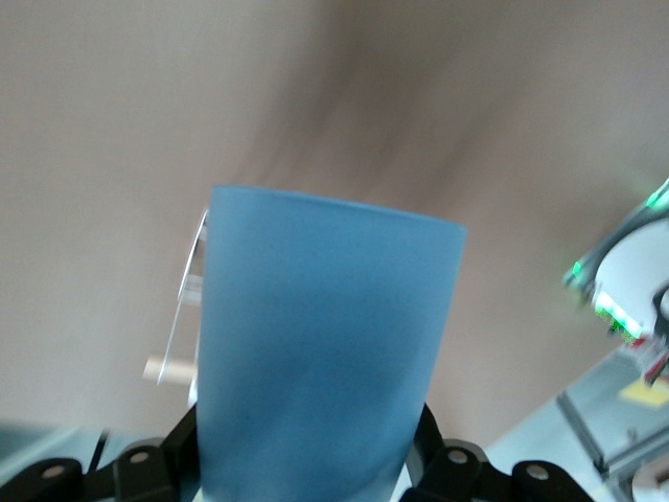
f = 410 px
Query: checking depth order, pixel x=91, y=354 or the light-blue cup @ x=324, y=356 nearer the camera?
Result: the light-blue cup @ x=324, y=356
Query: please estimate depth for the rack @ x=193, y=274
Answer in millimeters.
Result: 503 millimeters
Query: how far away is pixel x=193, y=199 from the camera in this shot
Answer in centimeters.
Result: 44.1 centimeters
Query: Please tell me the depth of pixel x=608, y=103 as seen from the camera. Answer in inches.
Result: 17.1 inches
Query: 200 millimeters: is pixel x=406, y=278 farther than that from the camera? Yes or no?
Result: no
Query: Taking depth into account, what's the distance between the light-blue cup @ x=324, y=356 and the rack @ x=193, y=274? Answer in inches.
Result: 17.4 inches
